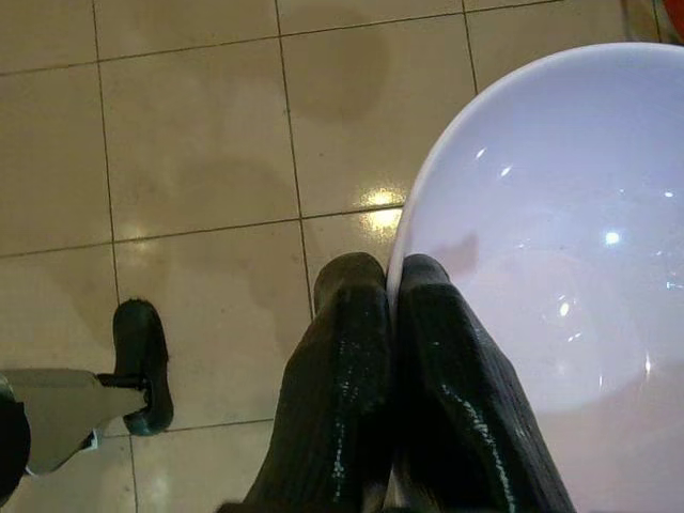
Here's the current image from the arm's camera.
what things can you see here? a big bowl, gripper fingers, floor tiles, someone's leg and shoe
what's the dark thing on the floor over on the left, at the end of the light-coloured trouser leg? it's a black shoe on someone's foot.
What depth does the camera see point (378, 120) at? About 70.9 centimeters
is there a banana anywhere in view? no, there isn't
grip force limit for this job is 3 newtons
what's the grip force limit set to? the grip force limit is 3 newtons.
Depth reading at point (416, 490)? About 6.7 centimeters
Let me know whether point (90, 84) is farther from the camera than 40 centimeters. Yes
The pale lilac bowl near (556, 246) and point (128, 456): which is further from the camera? Point (128, 456)
